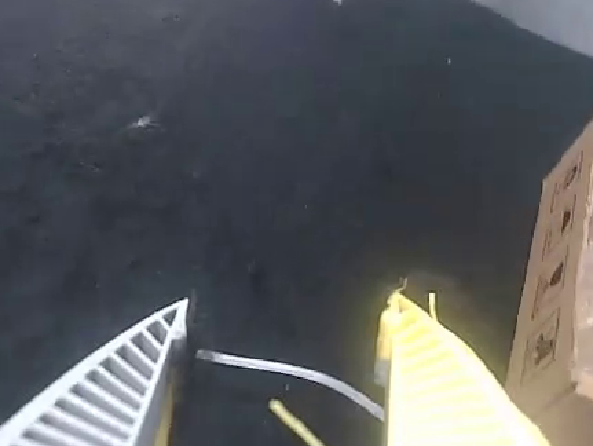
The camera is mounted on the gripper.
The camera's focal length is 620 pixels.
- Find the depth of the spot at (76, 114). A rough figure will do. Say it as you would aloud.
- twenty-eight centimetres
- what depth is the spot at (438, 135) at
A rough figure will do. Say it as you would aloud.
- thirty-three centimetres
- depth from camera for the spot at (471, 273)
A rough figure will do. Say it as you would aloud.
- twenty-eight centimetres
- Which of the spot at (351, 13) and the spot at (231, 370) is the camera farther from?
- the spot at (351, 13)
